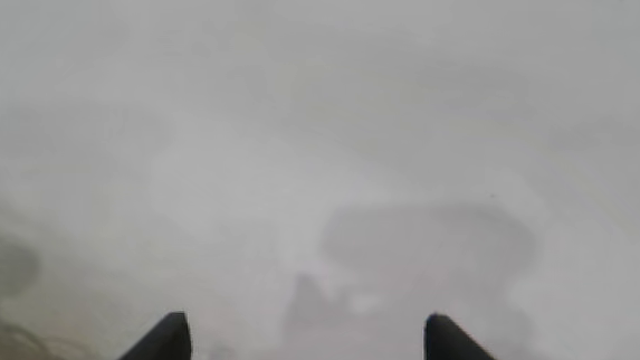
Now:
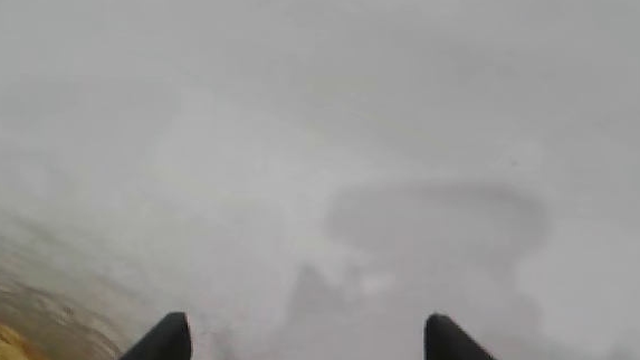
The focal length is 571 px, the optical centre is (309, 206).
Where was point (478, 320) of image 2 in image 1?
hidden
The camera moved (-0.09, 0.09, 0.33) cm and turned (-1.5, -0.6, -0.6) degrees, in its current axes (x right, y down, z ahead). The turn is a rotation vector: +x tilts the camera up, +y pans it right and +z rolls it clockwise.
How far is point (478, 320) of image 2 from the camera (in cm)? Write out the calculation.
In image 1: hidden, so can't triangulate
Depth by eye ≈ 22.1 cm
